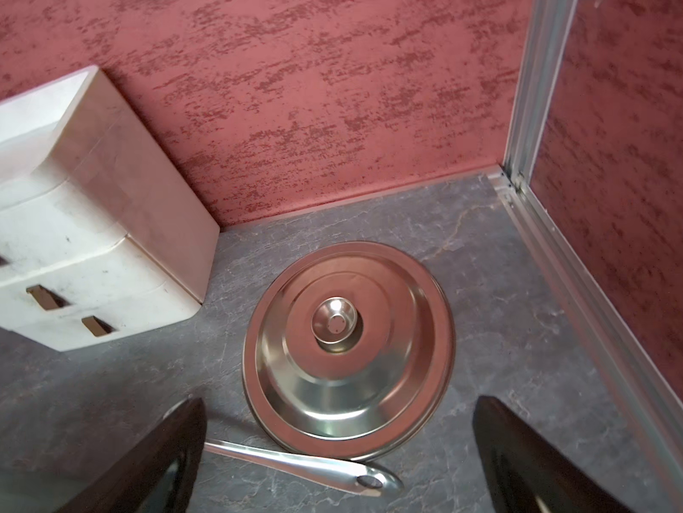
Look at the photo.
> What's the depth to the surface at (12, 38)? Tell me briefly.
341 millimeters or so.
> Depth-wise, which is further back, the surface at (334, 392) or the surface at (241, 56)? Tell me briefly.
Looks like the surface at (241, 56).
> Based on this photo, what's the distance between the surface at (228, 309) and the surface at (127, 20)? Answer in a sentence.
I'd say 362 millimeters.
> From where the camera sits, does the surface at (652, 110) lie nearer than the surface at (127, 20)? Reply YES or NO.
YES
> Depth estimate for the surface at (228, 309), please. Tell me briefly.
431 millimeters or so.
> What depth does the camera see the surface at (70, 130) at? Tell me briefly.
290 millimeters or so.
